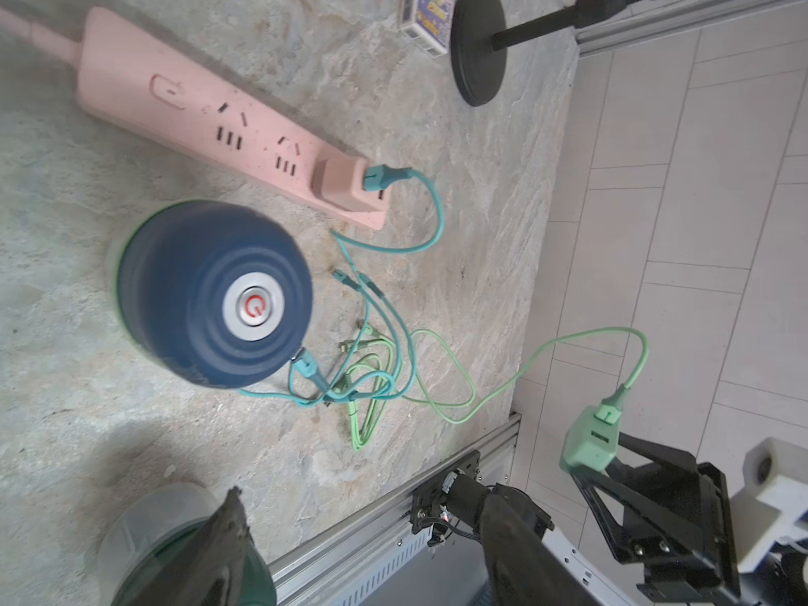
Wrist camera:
(1) Euclidean distance, fingertips → the pink power strip, in mm? Just the number.
Solution: 211
(2) Would the blue grinder remain out ahead of the end effector after it moves 100 mm forward?
Solution: nope
(3) I'm the arm. In my wrist camera, how far is the blue grinder above or below where I'm pointing, in mm? Just the number. Positive means down.
Solution: -30
(4) Is it a move to the right to line the TCP up with the blue grinder?
Solution: nope
